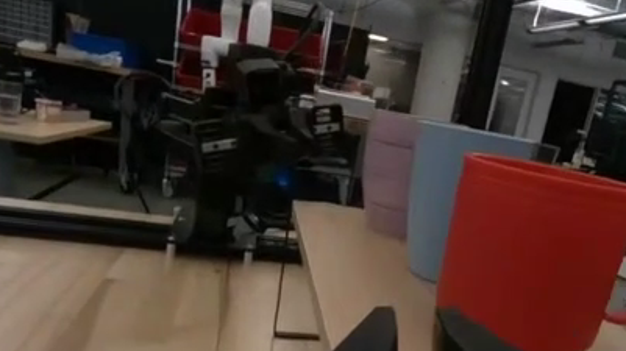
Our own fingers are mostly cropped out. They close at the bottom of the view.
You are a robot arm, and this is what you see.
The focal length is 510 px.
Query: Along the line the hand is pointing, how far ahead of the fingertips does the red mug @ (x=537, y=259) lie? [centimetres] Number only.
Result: 11.1
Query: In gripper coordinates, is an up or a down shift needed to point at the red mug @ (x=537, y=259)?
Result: down
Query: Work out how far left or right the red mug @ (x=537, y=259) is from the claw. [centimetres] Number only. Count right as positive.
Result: 6.0
